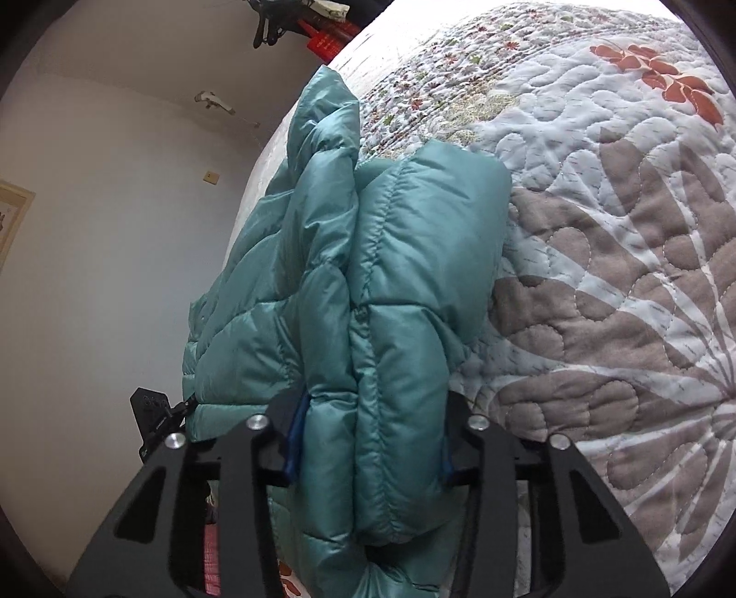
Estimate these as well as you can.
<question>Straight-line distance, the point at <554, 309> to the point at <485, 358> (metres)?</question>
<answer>0.035 m.</answer>
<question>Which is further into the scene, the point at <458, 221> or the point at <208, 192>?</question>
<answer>The point at <208, 192>.</answer>
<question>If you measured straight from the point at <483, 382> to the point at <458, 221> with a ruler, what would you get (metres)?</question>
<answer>0.064 m.</answer>
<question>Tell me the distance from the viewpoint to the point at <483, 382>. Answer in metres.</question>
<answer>0.105 m.</answer>
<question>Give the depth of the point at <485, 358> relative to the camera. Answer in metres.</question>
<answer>0.108 m.</answer>
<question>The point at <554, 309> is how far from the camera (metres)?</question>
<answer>0.090 m.</answer>
